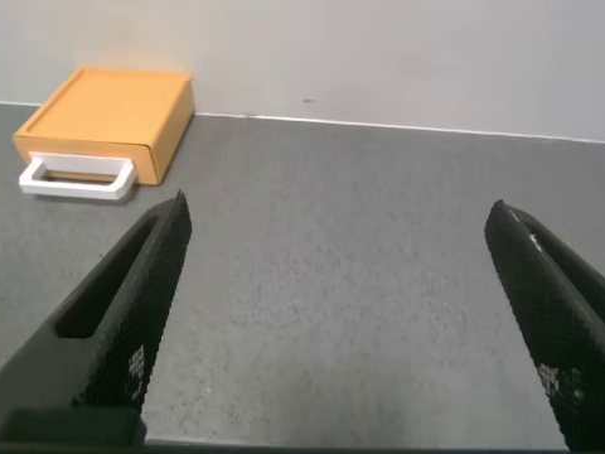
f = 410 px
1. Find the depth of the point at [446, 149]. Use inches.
27.9in
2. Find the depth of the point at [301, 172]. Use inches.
25.8in
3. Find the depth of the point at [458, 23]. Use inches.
24.7in
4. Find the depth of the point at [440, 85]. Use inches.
27.4in
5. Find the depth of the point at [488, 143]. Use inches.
28.5in
